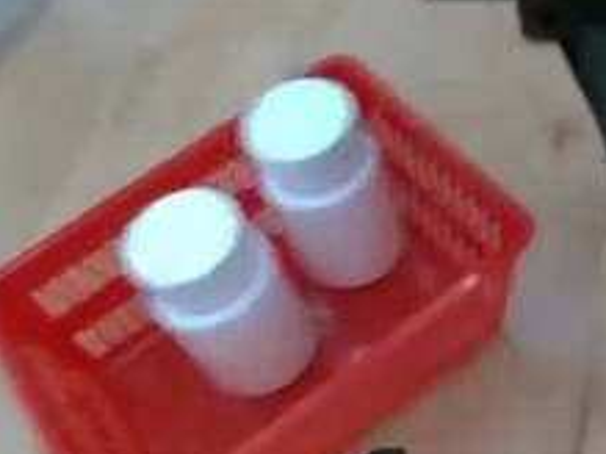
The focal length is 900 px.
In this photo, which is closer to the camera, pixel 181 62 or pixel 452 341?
pixel 452 341

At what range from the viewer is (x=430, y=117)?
380mm

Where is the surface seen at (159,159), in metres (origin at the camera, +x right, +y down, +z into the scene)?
(-0.059, -0.028, 0.411)

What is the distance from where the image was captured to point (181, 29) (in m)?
0.459

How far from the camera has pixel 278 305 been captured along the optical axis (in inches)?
11.60

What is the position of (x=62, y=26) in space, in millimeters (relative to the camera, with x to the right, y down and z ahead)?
(-114, -97, 485)

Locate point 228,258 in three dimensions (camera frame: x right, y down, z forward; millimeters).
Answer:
(-21, 10, 272)

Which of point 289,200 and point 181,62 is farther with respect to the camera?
point 181,62

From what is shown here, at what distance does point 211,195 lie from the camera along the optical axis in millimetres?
285

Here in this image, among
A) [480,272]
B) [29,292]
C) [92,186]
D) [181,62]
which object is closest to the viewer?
[480,272]

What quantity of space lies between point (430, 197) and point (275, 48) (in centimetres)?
14.7

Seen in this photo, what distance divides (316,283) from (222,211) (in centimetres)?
7.2

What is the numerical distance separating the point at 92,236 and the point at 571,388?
0.168 meters

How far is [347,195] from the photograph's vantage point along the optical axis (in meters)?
0.297

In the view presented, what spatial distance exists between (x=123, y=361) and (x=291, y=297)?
0.079 m

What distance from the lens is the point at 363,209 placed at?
304 millimetres

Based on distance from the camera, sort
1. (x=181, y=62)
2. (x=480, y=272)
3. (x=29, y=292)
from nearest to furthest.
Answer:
1. (x=480, y=272)
2. (x=29, y=292)
3. (x=181, y=62)

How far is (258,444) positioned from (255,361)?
5.4 centimetres

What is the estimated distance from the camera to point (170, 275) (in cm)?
27.2

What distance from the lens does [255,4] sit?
45.5 centimetres

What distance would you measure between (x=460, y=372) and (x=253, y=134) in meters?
0.105

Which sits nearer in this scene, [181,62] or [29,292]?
[29,292]

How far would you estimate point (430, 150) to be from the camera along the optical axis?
0.979 ft
